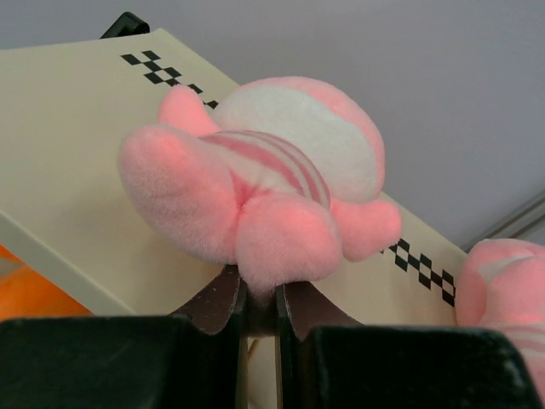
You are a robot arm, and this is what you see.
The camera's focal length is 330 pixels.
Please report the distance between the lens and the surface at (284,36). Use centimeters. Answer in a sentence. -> The range from the camera to the surface at (284,36) is 44.0 cm.
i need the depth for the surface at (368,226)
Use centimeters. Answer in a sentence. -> The surface at (368,226) has a depth from the camera of 14.0 cm.
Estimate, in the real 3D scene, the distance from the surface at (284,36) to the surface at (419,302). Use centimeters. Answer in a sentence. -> In the real scene, the surface at (284,36) and the surface at (419,302) are separated by 36.6 cm, point to point.
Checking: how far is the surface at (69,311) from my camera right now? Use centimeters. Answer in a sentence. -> The surface at (69,311) is at a depth of 28.3 cm.
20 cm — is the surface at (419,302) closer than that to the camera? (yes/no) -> no
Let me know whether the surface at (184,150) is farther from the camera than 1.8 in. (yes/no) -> yes
